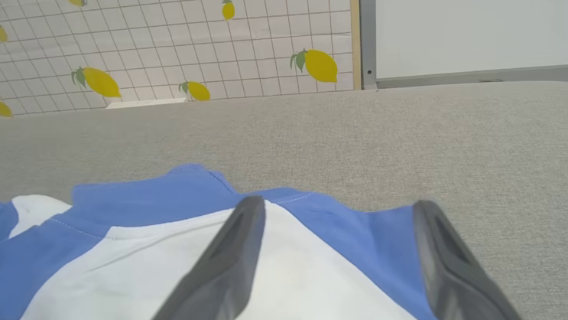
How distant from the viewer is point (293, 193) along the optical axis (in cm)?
29.3

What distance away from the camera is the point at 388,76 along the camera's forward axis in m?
1.151

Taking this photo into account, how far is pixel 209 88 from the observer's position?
104.3 cm

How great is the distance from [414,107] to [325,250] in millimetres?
271

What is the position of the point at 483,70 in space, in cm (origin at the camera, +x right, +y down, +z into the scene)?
(61.0, -27.3, 110.5)

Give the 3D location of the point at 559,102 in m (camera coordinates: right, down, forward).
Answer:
(0.314, -0.067, 0.401)

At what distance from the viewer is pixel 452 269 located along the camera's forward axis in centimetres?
7.7

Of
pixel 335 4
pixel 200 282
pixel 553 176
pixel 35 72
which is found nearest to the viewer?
pixel 200 282

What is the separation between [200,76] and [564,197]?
0.903 m

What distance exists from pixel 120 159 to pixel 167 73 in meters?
0.677

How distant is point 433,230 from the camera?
0.287 ft

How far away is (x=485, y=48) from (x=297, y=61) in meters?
0.569

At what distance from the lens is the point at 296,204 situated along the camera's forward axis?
10.28 inches

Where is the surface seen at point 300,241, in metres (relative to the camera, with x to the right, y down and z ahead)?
(0.010, 0.049, 0.226)

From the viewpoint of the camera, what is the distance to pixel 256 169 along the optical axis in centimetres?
35.7

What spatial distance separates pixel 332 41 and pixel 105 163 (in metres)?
0.674

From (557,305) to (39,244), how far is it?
0.321 metres

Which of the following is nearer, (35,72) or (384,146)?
(384,146)

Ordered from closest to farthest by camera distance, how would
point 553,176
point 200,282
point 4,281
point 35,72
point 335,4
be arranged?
point 200,282
point 4,281
point 553,176
point 335,4
point 35,72

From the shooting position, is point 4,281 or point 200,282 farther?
point 4,281

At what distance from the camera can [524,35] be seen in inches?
40.67

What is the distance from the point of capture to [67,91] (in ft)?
3.592

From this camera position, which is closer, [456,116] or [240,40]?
[456,116]
